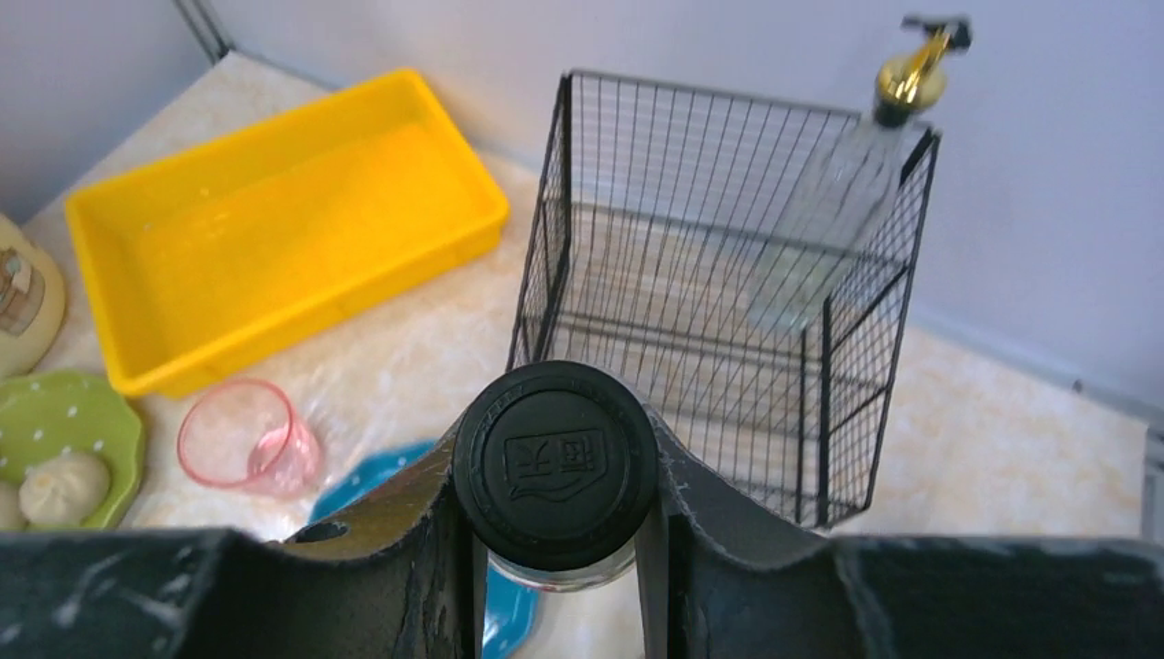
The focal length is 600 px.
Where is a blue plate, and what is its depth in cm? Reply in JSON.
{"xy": [511, 600], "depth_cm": 45.7}
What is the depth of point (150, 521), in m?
0.493
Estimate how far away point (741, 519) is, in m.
0.079
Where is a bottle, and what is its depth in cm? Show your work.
Location: (842, 198)
Endpoints: (815, 148), (895, 190)
Size in the image = √((895 - 815)² + (190 - 148)²) = 90 px
Actual size ≈ 5.8 cm
Distance = focal length × actual size / size in the image = 600 × 5.8 / 90 = 38.7 cm
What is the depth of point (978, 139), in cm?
43.9
